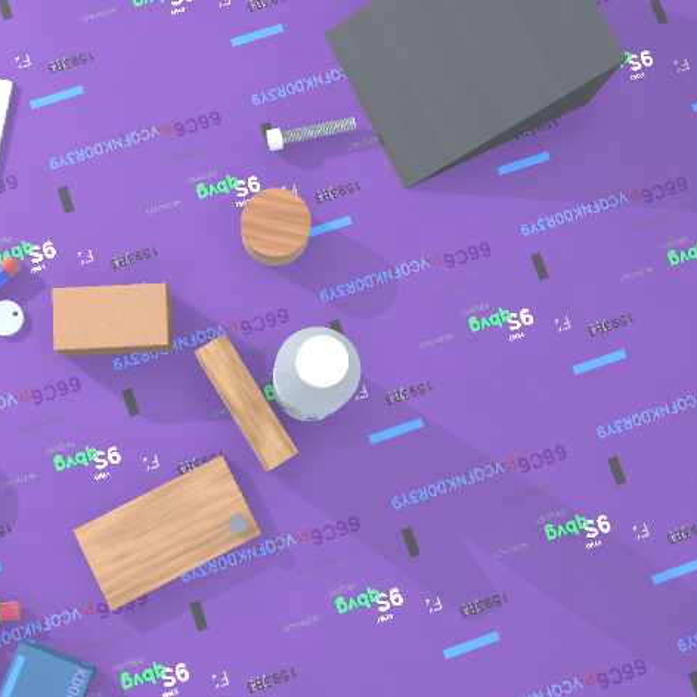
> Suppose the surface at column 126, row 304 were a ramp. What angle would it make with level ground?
Roughly 0°
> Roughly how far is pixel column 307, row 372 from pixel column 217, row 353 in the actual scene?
Roughly 10.1 centimetres
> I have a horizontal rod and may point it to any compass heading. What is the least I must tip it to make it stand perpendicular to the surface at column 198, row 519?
Roughly 90°
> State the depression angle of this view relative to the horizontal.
Roughly 81°
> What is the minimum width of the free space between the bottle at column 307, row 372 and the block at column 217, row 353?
Roughly 0.9 centimetres
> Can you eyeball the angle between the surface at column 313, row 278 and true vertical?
Roughly 90°
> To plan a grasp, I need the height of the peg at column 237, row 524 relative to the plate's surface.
Roughly 0.6 centimetres
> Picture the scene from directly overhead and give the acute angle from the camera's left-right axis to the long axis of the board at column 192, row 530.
Roughly 27°
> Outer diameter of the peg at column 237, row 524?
Roughly 1.3 centimetres
